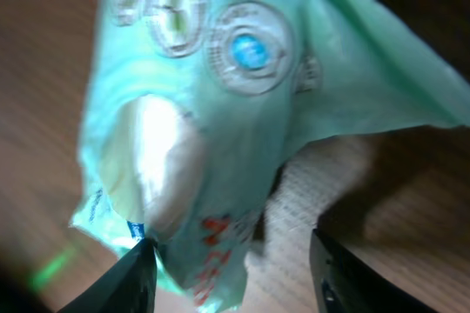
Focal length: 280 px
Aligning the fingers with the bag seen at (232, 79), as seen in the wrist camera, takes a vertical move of 6.0 centimetres up.
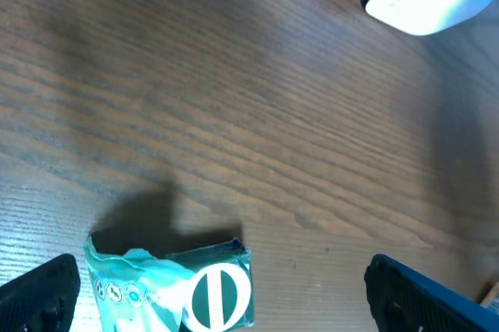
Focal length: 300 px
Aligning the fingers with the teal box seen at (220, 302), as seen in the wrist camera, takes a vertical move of 11.0 centimetres down.
